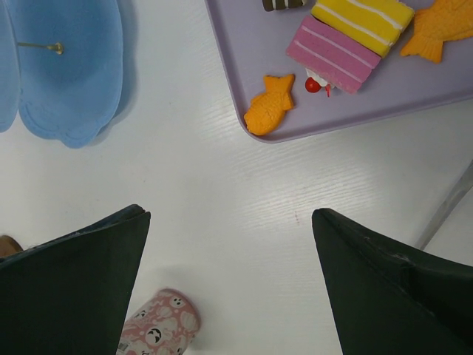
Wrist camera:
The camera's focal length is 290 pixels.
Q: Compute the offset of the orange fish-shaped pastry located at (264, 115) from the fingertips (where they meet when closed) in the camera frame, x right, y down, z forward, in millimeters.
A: (31, -75, 120)
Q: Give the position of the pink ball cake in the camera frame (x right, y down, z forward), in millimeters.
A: (71, -94, 221)
